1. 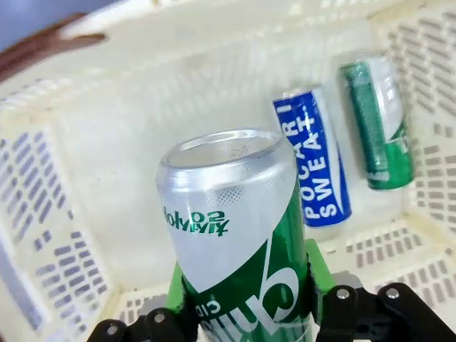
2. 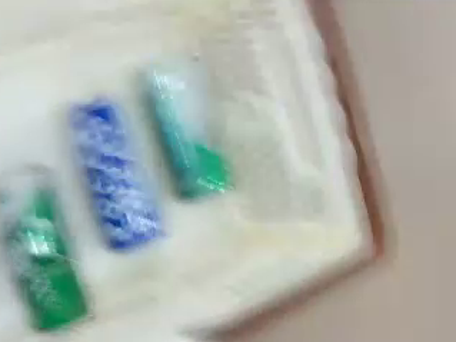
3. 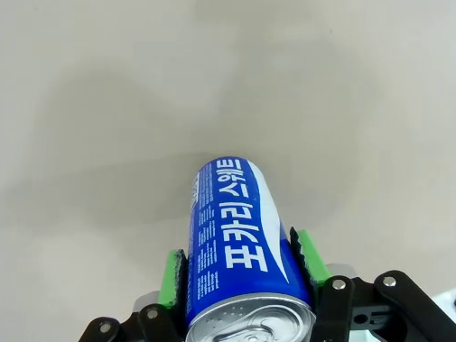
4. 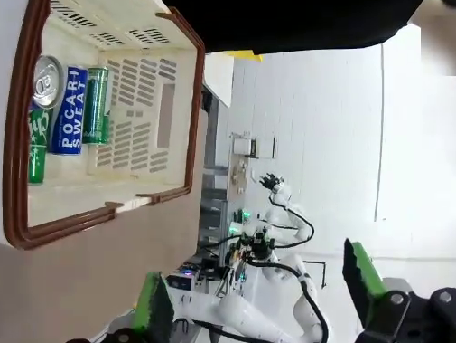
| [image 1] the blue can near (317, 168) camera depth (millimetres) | 297 |
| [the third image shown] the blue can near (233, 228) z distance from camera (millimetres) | 127 |
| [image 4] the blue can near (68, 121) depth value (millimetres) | 463 |
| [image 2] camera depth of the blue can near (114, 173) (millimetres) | 457 |
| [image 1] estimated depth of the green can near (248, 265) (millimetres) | 104 |
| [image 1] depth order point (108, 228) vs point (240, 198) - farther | point (108, 228) |
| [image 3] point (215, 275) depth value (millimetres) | 108 |
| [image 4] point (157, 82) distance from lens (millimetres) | 543 |
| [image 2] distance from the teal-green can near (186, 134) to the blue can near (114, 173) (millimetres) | 79 |
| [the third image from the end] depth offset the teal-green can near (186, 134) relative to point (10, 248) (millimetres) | 79 |
